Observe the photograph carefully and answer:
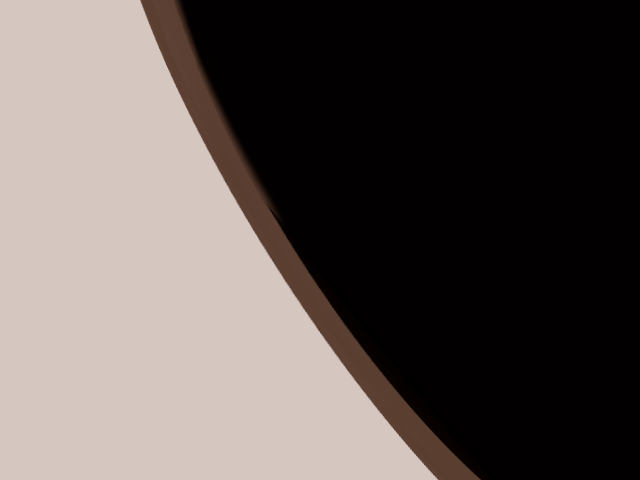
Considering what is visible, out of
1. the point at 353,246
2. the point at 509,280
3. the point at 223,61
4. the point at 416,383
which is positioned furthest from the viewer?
the point at 416,383

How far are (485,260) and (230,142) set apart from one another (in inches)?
4.14

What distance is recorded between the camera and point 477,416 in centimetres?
16.3

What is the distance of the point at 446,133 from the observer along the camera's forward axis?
7.3 cm

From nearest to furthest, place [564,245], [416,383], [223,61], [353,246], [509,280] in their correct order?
[564,245] < [509,280] < [353,246] < [223,61] < [416,383]

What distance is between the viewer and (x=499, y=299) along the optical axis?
8.8 cm

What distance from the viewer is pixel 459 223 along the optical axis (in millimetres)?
92

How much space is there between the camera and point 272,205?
1.896ft

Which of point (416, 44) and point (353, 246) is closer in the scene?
point (416, 44)

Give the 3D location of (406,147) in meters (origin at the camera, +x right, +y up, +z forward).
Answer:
(0.037, 0.040, 0.096)

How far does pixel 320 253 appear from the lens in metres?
0.39

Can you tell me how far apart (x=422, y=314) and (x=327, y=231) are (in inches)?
5.76

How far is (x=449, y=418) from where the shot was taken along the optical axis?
0.816 feet

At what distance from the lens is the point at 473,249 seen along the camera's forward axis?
3.60 inches

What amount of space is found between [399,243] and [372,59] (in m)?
0.11

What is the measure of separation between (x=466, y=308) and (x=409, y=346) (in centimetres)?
15.2

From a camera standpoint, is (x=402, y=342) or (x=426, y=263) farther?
(x=402, y=342)

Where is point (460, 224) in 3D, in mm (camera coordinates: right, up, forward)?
(60, 7, 92)

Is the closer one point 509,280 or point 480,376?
point 509,280

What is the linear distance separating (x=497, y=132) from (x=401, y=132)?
0.04m

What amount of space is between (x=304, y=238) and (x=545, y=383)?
404 mm

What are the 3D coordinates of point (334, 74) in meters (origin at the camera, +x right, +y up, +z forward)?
(0.007, 0.084, 0.104)

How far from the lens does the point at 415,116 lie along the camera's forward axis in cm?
8.1
